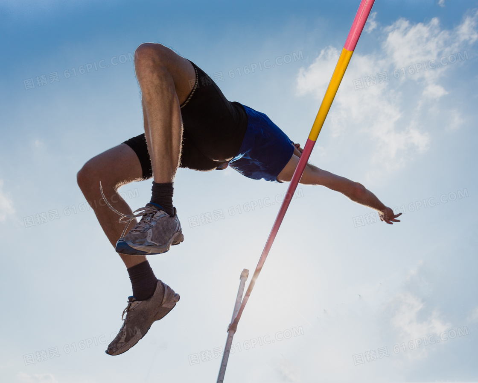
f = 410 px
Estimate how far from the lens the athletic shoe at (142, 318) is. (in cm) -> 115.1 centimetres
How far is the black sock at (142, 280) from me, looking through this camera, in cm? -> 116.7 centimetres
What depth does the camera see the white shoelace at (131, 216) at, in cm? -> 101.6 centimetres
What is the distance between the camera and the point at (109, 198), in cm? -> 115.8 centimetres
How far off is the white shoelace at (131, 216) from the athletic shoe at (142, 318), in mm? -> 324 millimetres
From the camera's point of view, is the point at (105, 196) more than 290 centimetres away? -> nope
